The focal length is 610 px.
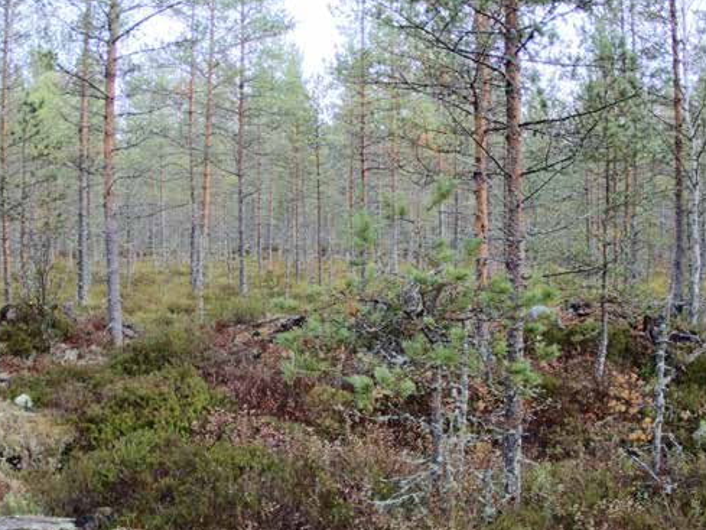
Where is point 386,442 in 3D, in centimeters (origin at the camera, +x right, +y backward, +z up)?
(45, -850, -247)

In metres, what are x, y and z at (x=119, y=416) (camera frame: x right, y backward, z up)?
(-3.42, -8.77, -2.22)

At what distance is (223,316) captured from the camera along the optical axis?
15416mm

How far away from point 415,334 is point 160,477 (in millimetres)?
3395

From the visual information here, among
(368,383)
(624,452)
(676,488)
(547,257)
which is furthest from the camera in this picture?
(547,257)

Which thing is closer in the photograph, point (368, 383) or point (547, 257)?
point (368, 383)

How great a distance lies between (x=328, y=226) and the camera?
51525 millimetres

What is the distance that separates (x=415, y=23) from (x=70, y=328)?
430 inches

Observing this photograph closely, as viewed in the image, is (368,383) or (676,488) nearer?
(368,383)

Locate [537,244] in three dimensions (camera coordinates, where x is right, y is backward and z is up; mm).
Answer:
(2883, -9758, 313)

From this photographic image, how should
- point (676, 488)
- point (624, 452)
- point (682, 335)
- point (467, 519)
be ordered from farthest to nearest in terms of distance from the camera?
1. point (682, 335)
2. point (624, 452)
3. point (676, 488)
4. point (467, 519)

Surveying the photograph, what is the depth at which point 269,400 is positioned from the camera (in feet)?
31.8

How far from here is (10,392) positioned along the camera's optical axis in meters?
9.95

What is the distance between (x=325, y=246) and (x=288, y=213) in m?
16.8

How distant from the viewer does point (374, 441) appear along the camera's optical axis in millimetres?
8552

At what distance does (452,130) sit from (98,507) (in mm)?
5369

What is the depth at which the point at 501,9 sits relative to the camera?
5.48 meters

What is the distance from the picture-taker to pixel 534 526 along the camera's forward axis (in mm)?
5051

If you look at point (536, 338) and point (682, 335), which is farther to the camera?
point (682, 335)

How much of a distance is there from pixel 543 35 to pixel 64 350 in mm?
11077

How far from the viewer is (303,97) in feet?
78.4

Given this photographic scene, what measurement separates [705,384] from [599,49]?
8.19 metres

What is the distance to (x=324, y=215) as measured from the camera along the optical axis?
42.9 m
